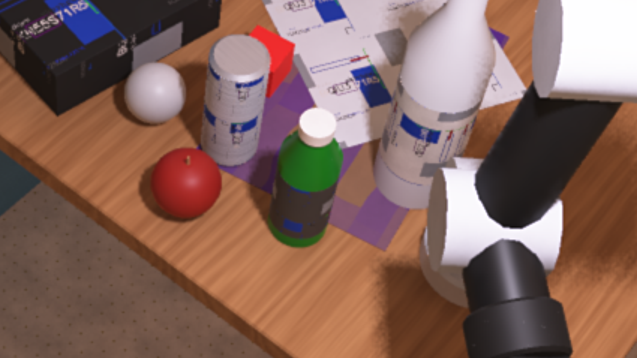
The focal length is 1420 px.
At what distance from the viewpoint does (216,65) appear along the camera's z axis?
1.212 metres

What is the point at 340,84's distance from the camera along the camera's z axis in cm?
138.7

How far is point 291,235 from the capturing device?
49.65 inches

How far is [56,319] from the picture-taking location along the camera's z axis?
2249 millimetres

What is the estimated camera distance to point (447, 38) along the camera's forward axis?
1142mm

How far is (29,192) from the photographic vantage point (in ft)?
7.791

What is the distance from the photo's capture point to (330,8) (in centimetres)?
144.1

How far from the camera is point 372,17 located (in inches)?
56.74
